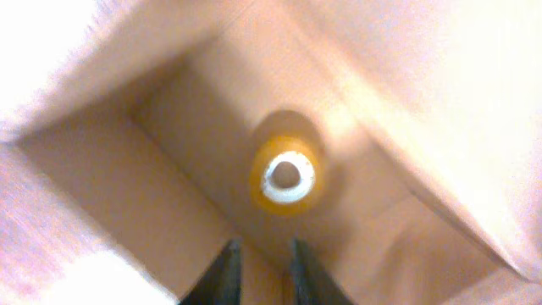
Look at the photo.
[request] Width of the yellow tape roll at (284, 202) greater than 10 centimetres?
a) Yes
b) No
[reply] b
